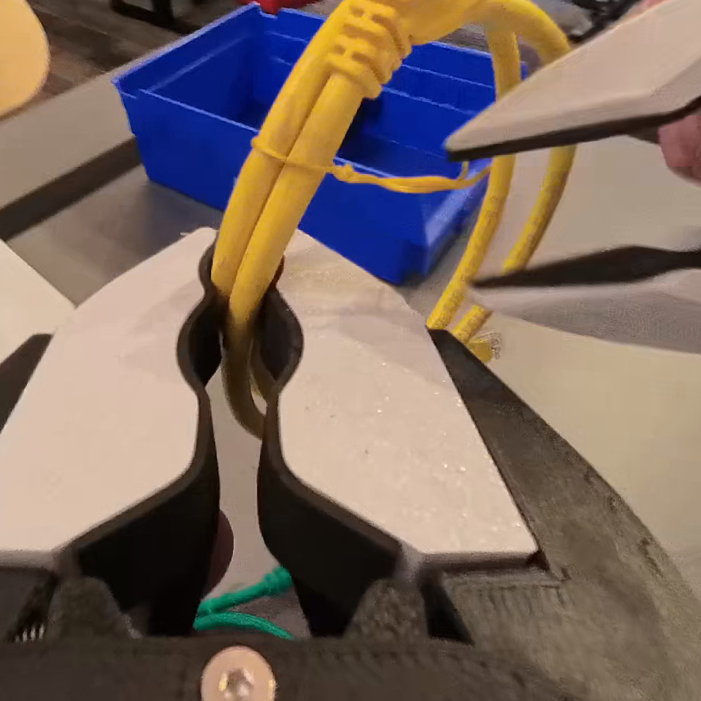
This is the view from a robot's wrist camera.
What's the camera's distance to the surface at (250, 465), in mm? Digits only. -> 358
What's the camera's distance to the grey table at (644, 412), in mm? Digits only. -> 415
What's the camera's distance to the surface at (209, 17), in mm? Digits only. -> 2453
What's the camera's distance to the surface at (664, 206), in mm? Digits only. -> 560
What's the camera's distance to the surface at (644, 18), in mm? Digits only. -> 90
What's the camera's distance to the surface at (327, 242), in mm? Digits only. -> 466
